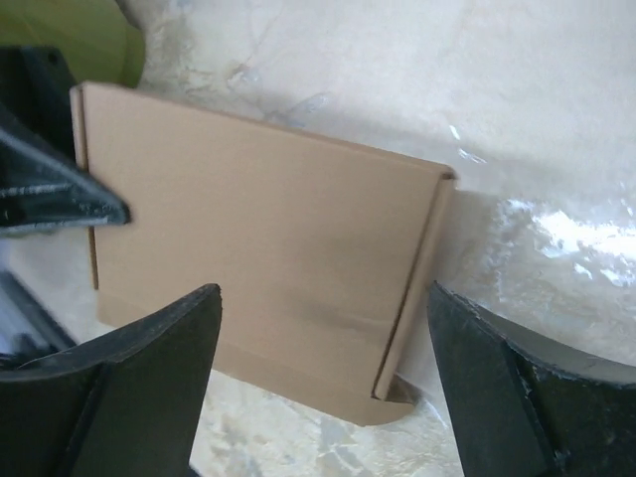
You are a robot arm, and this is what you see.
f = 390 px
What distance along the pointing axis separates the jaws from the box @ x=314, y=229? 0.050 m along the approach axis.
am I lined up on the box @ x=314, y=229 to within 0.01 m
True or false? False
